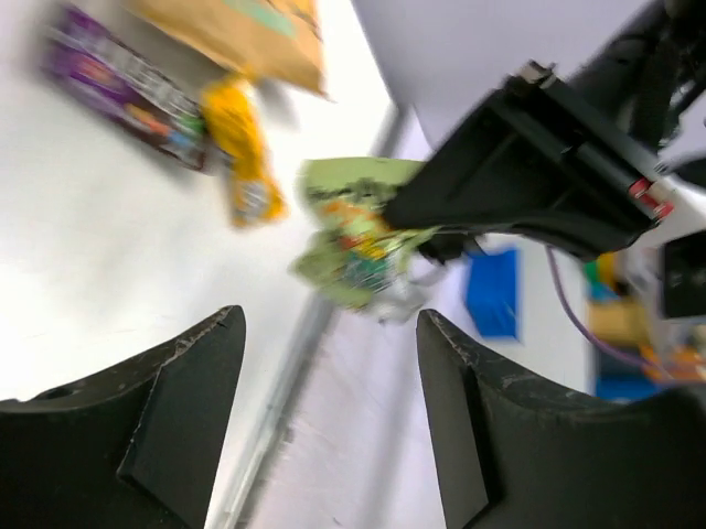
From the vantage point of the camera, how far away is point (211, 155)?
360 mm

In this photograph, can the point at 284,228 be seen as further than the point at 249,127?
Yes

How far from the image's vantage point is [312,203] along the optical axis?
228 mm

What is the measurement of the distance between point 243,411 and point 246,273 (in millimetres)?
120

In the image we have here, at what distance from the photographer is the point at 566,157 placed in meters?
0.203

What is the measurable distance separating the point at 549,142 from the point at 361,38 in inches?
19.80

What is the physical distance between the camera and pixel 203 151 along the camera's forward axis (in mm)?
325

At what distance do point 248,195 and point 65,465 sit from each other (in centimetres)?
31.8

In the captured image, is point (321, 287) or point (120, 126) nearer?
point (321, 287)

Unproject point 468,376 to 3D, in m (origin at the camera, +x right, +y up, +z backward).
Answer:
(0.025, -0.022, -0.089)

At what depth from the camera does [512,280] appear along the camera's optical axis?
943mm

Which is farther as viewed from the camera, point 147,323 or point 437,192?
point 147,323

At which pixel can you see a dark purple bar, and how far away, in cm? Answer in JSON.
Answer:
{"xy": [122, 83], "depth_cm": 27.4}

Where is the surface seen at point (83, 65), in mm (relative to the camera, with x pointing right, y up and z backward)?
(-155, 120, -253)

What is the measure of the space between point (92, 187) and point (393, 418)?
1.666 ft

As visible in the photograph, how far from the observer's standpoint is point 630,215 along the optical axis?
0.199 meters

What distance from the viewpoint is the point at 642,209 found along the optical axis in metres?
0.193

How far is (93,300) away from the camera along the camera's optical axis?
26.9 cm
